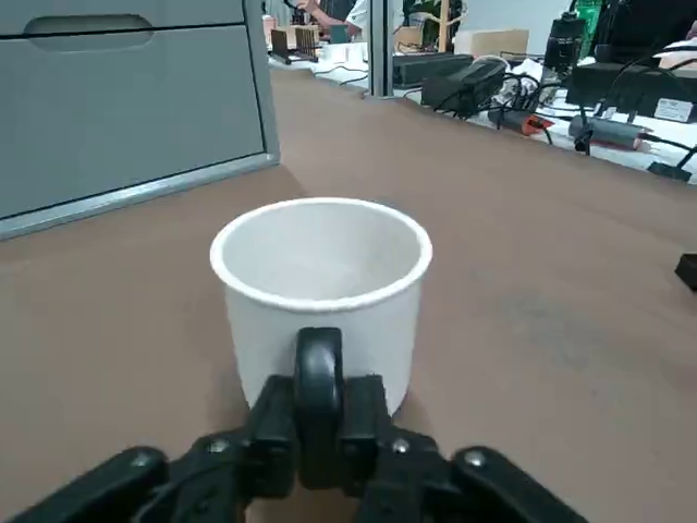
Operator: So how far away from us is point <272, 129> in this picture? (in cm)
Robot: I'd estimate 53.4 cm.
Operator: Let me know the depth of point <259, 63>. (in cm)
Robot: Looks like 49.2 cm.
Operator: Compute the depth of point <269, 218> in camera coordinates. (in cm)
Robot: It's 21.6 cm away.
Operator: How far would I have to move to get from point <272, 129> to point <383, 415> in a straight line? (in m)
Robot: 0.481 m or so.
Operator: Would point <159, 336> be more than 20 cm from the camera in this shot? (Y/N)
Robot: Y
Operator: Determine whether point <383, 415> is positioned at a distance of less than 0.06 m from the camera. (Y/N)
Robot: N
